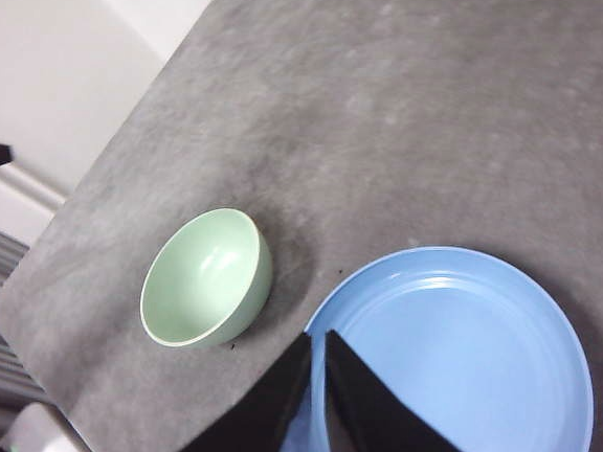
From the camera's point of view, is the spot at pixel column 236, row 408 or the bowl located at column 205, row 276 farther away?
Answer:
The bowl located at column 205, row 276
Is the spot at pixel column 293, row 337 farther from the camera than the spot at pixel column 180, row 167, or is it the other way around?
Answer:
The spot at pixel column 180, row 167
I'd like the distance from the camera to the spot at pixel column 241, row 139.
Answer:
Around 23.7 inches
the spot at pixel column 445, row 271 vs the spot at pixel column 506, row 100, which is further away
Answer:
The spot at pixel column 506, row 100
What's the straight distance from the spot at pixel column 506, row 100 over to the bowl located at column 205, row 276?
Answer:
Around 13.0 inches
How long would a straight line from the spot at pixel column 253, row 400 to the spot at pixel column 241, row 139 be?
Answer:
Around 21.2 inches
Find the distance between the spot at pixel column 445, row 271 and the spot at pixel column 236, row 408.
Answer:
Around 11.2 inches
